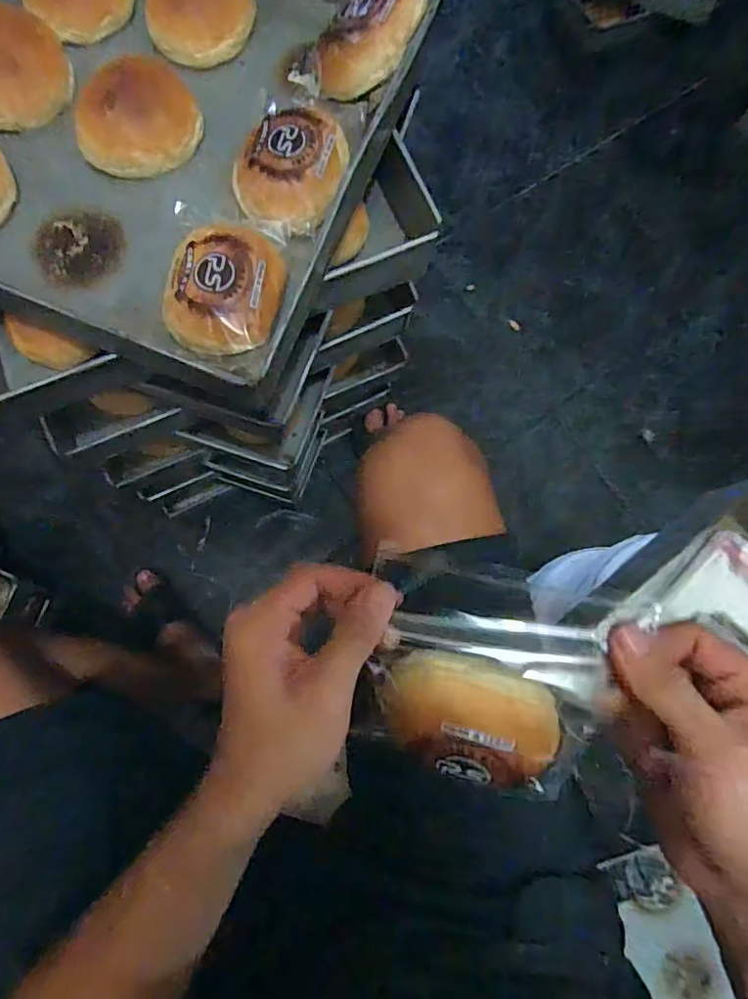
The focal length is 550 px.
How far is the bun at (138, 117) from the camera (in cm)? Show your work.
Opposite edges: (74, 117), (203, 117)
Real span ≈ 10.6 cm
Span in pixels = 203 - 74 = 129 px
Depth = focal length · real span / span in pixels = 550 · 10.6 / 129 = 45.2 cm
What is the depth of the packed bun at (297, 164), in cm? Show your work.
Opposite edges: (291, 107), (291, 237)
Real span ≈ 10.3 cm
Span in pixels = 237 - 107 = 130 px
Depth = focal length · real span / span in pixels = 550 · 10.3 / 130 = 43.6 cm
